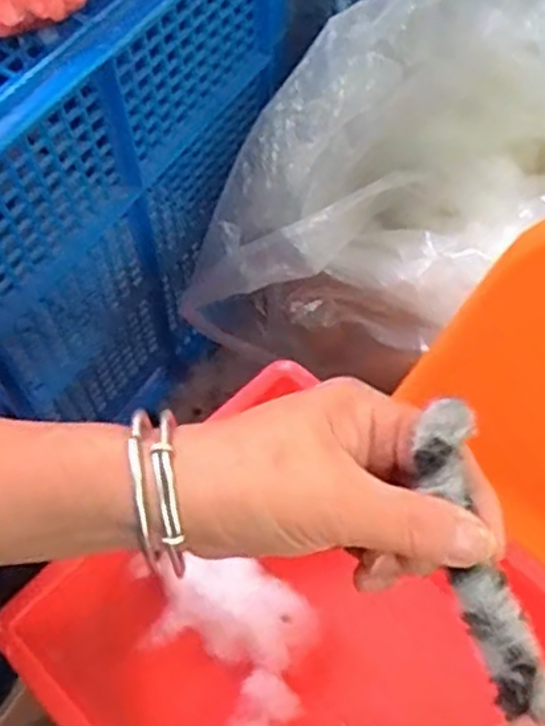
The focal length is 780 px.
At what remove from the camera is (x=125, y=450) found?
30.3 cm

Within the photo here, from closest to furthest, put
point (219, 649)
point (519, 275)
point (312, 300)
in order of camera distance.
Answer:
1. point (519, 275)
2. point (219, 649)
3. point (312, 300)

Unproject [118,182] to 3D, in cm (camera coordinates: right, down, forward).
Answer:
(-12.5, -14.7, 61.5)

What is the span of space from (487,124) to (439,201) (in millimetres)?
100

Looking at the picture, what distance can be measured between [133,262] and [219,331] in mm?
111

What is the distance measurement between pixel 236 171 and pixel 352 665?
37.4 centimetres

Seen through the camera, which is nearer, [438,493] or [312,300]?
[438,493]

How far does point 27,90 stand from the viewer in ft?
1.573

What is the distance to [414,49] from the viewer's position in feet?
2.042

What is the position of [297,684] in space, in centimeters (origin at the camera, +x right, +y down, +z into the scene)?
(1.5, 19.9, 50.3)

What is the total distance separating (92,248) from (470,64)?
372mm

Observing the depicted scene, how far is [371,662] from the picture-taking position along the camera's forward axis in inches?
21.38

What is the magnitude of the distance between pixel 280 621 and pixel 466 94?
499 mm

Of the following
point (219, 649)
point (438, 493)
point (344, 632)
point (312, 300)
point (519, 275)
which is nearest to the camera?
point (438, 493)

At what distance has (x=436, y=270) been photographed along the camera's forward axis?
2.100 ft

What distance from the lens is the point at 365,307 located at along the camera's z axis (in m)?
0.667

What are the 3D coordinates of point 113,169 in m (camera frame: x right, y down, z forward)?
(-0.126, -0.153, 0.599)

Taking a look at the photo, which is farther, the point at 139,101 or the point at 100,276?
the point at 100,276

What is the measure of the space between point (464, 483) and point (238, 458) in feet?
0.275

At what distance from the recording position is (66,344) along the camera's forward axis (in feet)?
2.256

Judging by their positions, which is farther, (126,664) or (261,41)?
(261,41)

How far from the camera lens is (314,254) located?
0.625m

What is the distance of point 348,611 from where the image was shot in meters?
0.553
